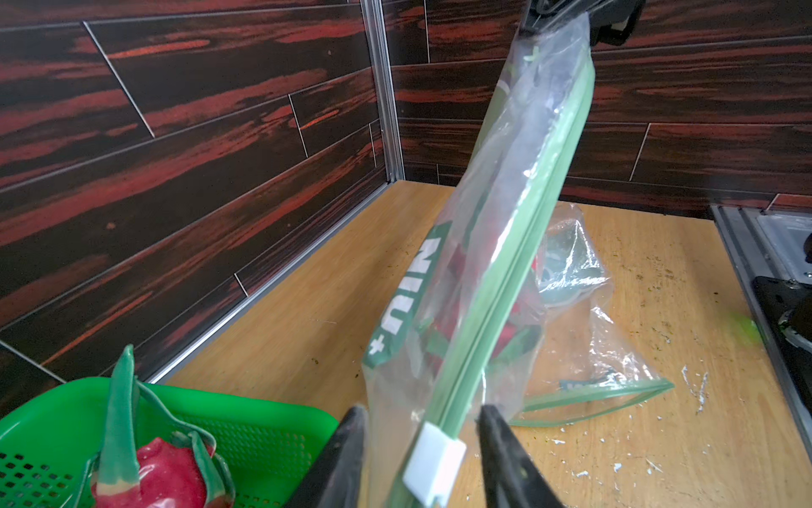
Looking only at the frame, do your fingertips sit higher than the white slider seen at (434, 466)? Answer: yes
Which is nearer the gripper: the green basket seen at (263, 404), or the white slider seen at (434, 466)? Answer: white slider
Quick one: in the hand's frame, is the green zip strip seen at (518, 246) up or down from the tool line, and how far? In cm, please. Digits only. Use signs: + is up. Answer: 4.5
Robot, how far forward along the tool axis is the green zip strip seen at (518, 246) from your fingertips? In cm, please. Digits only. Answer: 3.2
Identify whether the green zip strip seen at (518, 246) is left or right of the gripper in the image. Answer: right
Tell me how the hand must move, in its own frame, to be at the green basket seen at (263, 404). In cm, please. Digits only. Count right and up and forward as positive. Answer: (-13.7, -13.9, 11.0)
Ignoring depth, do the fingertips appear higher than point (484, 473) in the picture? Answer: yes
